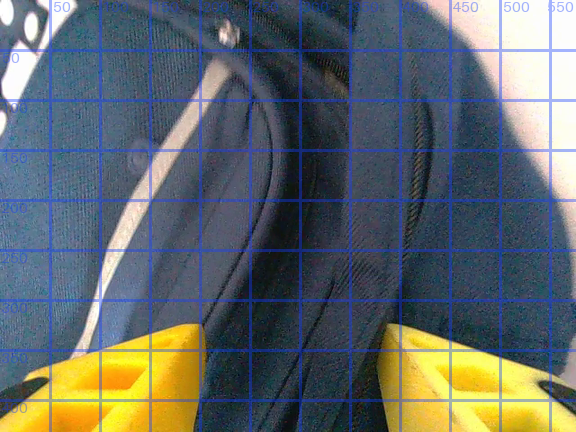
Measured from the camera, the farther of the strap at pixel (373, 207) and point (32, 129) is point (32, 129).
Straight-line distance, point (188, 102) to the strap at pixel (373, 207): 8.2 cm.
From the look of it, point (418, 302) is 10.1 cm from the camera.
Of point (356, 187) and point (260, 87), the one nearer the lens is point (356, 187).
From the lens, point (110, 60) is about 14.4 cm away.
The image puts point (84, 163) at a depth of 14.8 cm.
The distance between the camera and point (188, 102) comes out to 12.9 cm.
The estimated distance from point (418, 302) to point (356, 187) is 4.0 cm.
